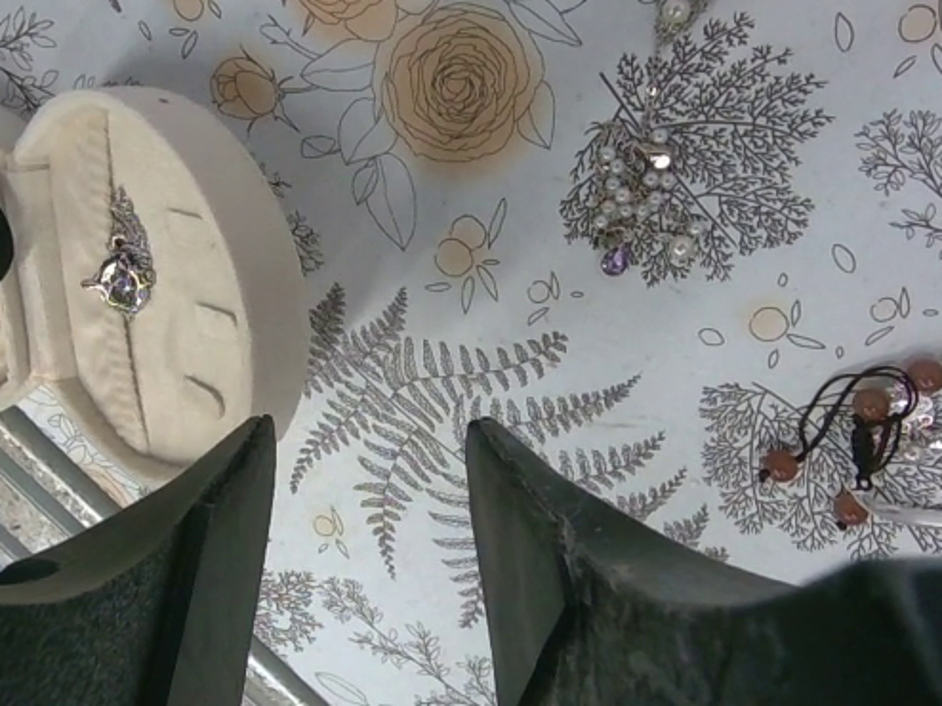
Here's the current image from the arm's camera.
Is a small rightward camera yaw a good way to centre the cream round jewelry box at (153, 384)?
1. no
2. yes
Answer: 1
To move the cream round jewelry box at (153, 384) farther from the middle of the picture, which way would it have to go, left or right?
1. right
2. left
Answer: 2
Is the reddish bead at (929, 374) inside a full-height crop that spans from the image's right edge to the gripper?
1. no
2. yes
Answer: 2
